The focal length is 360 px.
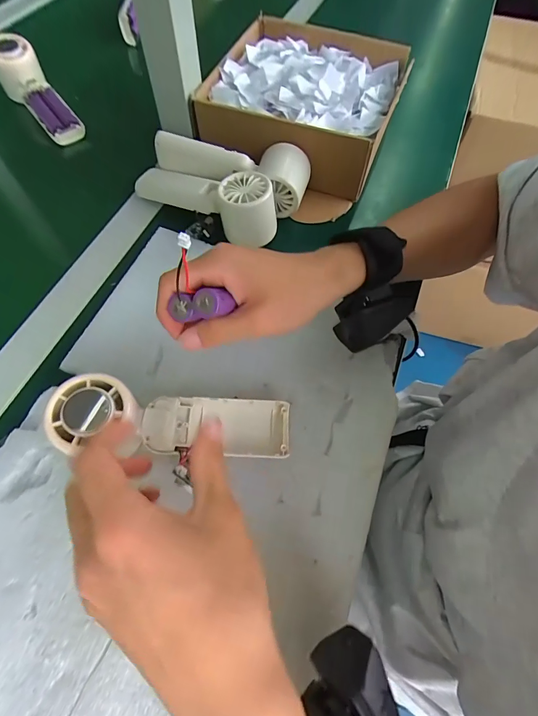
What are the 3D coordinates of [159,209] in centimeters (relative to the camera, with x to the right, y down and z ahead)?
(-12.1, -16.4, 39.5)

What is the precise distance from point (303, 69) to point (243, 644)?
1.717 feet

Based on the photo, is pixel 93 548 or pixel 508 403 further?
pixel 508 403

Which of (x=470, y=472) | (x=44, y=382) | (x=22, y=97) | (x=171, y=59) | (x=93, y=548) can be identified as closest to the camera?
(x=93, y=548)

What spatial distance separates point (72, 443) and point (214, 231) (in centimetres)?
25.2

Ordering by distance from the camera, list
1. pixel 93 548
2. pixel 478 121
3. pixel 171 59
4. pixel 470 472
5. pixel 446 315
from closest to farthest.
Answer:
pixel 93 548 < pixel 470 472 < pixel 171 59 < pixel 478 121 < pixel 446 315

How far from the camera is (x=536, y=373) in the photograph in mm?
245

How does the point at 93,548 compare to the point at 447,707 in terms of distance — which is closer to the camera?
the point at 93,548

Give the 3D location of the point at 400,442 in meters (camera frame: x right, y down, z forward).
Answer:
(0.150, 0.097, 0.407)

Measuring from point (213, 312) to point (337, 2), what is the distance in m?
0.51

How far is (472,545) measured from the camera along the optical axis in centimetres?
25.6

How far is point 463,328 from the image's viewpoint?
45.81 inches

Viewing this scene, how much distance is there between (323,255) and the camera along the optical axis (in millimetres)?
260

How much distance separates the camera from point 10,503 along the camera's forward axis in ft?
0.84

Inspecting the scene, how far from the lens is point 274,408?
0.910 feet

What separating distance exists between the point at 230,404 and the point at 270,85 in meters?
0.37

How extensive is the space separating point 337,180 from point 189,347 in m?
0.28

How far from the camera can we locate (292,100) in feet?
1.28

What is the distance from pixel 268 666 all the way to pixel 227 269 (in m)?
0.20

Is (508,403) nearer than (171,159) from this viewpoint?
Yes

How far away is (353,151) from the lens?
365mm

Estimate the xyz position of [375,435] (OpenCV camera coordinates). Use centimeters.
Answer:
(8.5, 6.2, 28.6)

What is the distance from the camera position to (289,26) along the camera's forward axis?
0.44m
